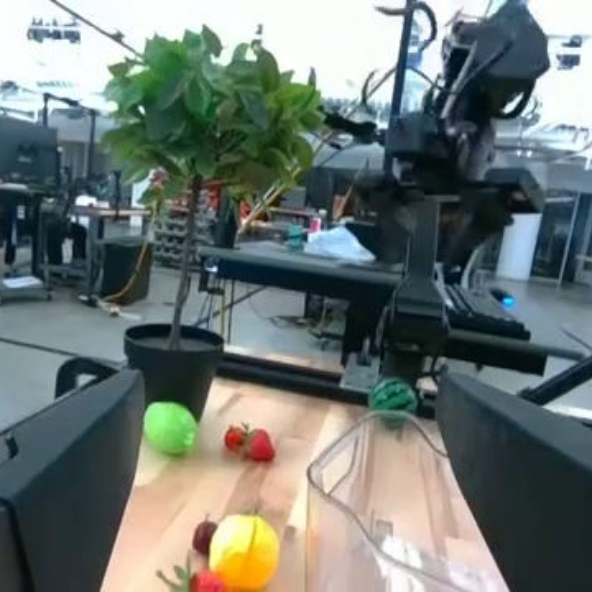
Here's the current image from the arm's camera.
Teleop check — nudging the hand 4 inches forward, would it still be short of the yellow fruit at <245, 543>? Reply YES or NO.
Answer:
YES
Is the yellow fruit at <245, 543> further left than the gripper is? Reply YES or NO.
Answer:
YES
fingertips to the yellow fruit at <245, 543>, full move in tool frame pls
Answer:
left 0.4 inches, down 9.1 inches, forward 7.7 inches
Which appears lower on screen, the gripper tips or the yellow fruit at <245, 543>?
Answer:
the yellow fruit at <245, 543>
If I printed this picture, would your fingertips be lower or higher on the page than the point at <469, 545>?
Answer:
higher
